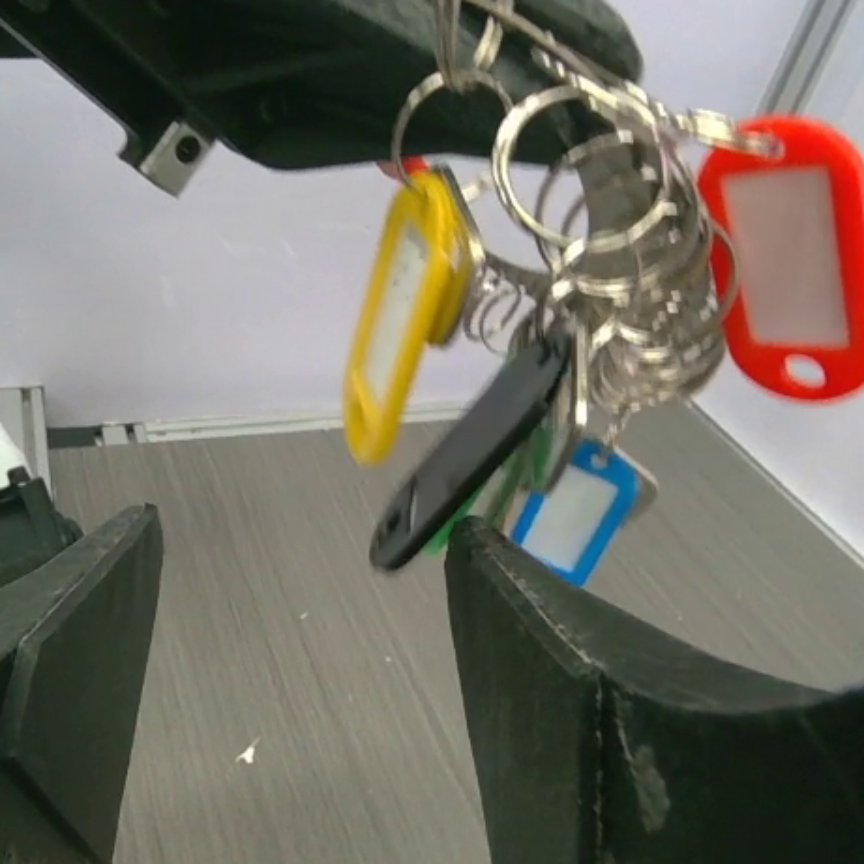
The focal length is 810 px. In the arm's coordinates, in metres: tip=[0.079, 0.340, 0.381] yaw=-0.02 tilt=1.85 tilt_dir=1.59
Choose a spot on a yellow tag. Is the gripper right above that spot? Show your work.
Yellow tag: pixel (422, 272)
Going straight down, the gripper lands: below the image
Error right in the image ≈ 0.010 m
Error up in the image ≈ -0.006 m (measured in the arm's xy plane; from this camera angle, the point appears above the landing spot)
Image right, in the arm's axes = (cos(yaw), sin(yaw)) = (cos(-0.02), sin(-0.02)) = (1.000, -0.020)
Image up, in the arm's axes = (-sin(yaw), cos(yaw)) = (0.020, 1.000)
Move = error right · image right + error up · image up = 0.010 · (1.000, -0.020) + (-0.006) · (0.020, 1.000) = (0.010, -0.006) m
Target = tip + move = (0.079, 0.340) + (0.010, -0.006) = (0.089, 0.334) m
Distance to move = √(0.010² + (-0.006)²) = 0.012 m
Lined up (within 0.02 m)? 0.012 < 0.02, so yes
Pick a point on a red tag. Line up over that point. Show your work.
Red tag: pixel (786, 203)
Going straight down, the gripper lands: below the image
Error right in the image ≈ 0.057 m
Error up in the image ≈ -0.005 m (measured in the arm's xy plane; from this camera angle, the point appears above the landing spot)
Image right, in the arm's axes = (cos(yaw), sin(yaw)) = (cos(-0.02), sin(-0.02)) = (1.000, -0.020)
Image up, in the arm's axes = (-sin(yaw), cos(yaw)) = (0.020, 1.000)
Move = error right · image right + error up · image up = 0.057 · (1.000, -0.020) + (-0.005) · (0.020, 1.000) = (0.057, -0.006) m
Target = tip + move = (0.079, 0.340) + (0.057, -0.006) = (0.136, 0.334) m
Distance to move = √(0.057² + (-0.006)²) = 0.057 m
Already lined up (within 0.02 m)? 0.057 ≥ 0.02, so no
